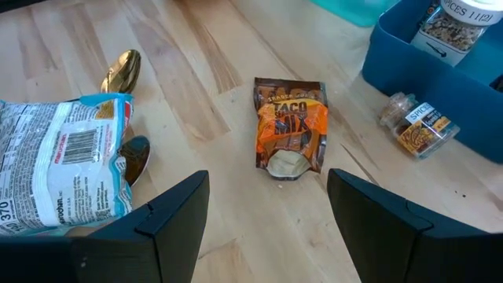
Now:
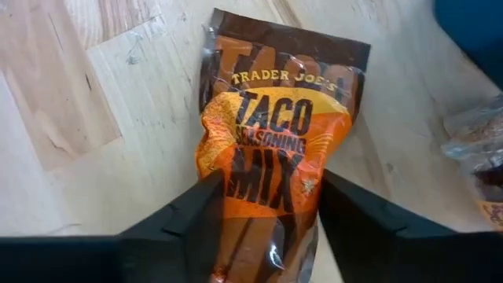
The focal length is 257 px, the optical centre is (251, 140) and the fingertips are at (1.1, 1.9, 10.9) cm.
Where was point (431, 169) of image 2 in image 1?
[379, 135]
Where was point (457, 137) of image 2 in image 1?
[383, 116]
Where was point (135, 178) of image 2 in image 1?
[237, 147]
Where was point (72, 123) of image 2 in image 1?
[205, 127]
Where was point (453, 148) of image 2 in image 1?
[383, 121]
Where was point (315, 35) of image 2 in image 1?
[300, 81]
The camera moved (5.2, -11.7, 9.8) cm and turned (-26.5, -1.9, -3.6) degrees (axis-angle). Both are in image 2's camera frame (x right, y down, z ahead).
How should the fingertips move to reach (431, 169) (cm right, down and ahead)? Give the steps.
Same point in image 1: (379, 135)
Lens distortion: small
Without the rotation = (379, 135) rotated by (26.5, 1.9, 3.6) degrees = (410, 14)
Parallax in y = 14 − 169 = -155 px
Pixels from centre = 14 − 140 = -126 px
Depth = (focal length × move down − pixels from centre × move ahead) ÷ parallax = (257 × (-11.7) − (-126) × 9.8) ÷ (-155) = (-3006.9 − (-1234.8)) ÷ (-155) = -1772.1 ÷ (-155) = 11.4 cm
Right of the camera = (x − centre x) × depth ÷ focal length = (431 − 251) × 11.4 ÷ 257 = 8.0 cm
Down from the camera = (y − centre y) × depth ÷ focal length = (169 − 140) × 11.4 ÷ 257 = 1.3 cm
Offset = (right, down, depth) − fingertips = (8.0, 1.3, 11.4) − (1.1, 1.9, 10.9) = (6.9, -0.6, 0.5) cm
Would the fingertips close on that exact spot? no
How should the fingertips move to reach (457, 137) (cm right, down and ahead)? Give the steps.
Same point in image 1: (383, 116)
Lens distortion: small
Without the rotation = (383, 116) rotated by (26.5, 1.9, 3.6) degrees = (423, -10)
Parallax in y = -10 − 137 = -147 px
Pixels from centre = -10 − 140 = -150 px
Depth = (focal length × move down − pixels from centre × move ahead) ÷ parallax = (257 × (-11.7) − (-150) × 9.8) ÷ (-147) = (-3006.9 − (-1470)) ÷ (-147) = -1536.9 ÷ (-147) = 10.5 cm
Right of the camera = (x − centre x) × depth ÷ focal length = (457 − 251) × 10.5 ÷ 257 = 8.4 cm
Down from the camera = (y − centre y) × depth ÷ focal length = (137 − 140) × 10.5 ÷ 257 = -0.1 cm
Offset = (right, down, depth) − fingertips = (8.4, -0.1, 10.5) − (1.1, 1.9, 10.9) = (7.3, -2.0, -0.4) cm
Would the fingertips close on that exact spot? no
